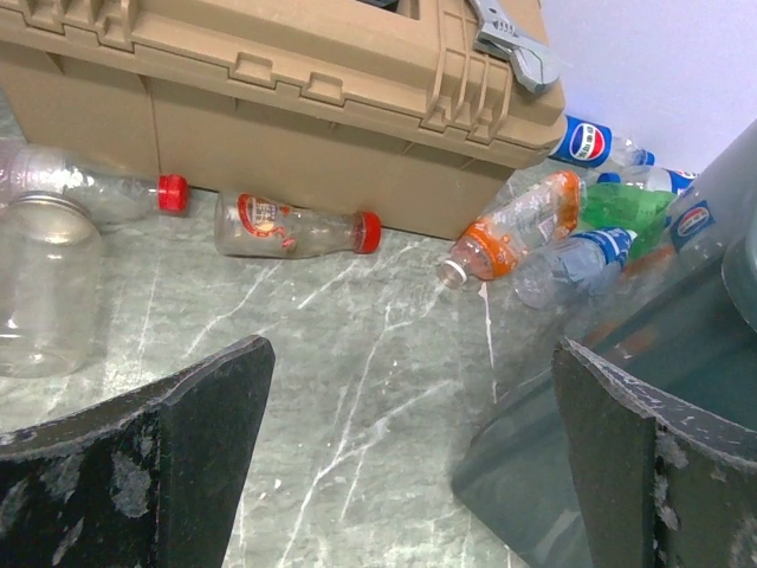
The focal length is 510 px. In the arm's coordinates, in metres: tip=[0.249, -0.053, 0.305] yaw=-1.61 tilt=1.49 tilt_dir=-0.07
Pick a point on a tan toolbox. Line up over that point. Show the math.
Tan toolbox: pixel (330, 105)
Going straight down, the gripper lands at: (280, 517)
Gap right in the image ≈ -0.030 m (measured parallel to the ground, though from here the point appears right of the landing spot)
Gap up in the image ≈ 0.248 m
Image right, in the arm's axes = (cos(yaw), sin(yaw)) = (cos(-1.61), sin(-1.61)) = (-0.039, -0.999)
Image up, in the arm's axes = (-sin(yaw), cos(yaw)) = (0.999, -0.039)
Move = gap right × image right + gap up × image up = -0.030 × (-0.039, -0.999) + 0.248 × (0.999, -0.039) = (0.249, 0.020) m
New position = tip + move = (0.249, -0.053) + (0.249, 0.020) = (0.498, -0.033) m
Distance to move = √(0.249² + 0.020²) = 0.250 m
Lined up before the move (within 0.02 m)? 0.250 ≥ 0.02, so no
